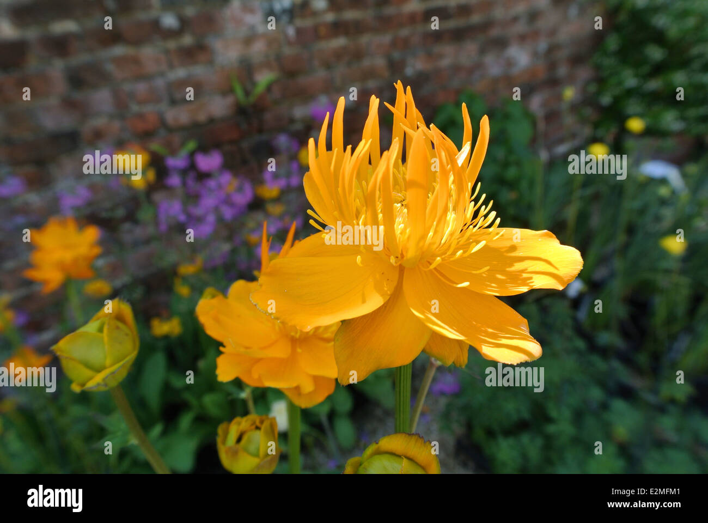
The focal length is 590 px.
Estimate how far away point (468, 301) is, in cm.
15.2
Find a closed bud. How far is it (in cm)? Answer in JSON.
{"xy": [396, 457], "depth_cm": 11.9}
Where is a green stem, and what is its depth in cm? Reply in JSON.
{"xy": [138, 431], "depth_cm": 14.8}
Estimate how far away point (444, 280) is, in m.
0.153
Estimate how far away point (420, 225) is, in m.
0.137
